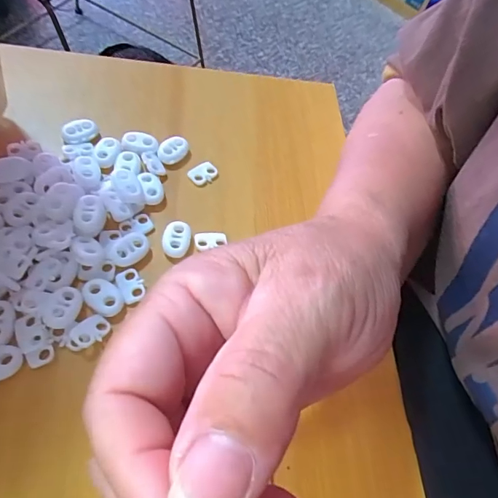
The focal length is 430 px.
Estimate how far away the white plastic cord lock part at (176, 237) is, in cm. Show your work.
Endpoints: (176, 220), (176, 259)
Actual size ≈ 2.1 cm
Apparent size = 259 − 220 = 39 px
Distance = focal length × actual size ÷ apparent size = 430 × 2.1 ÷ 39 = 23.2 cm
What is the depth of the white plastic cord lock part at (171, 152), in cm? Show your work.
Endpoints: (157, 150), (189, 150)
Actual size ≈ 2.0 cm
Apparent size = 189 − 157 = 32 px
Distance = focal length × actual size ÷ apparent size = 430 × 2.0 ÷ 32 = 26.9 cm
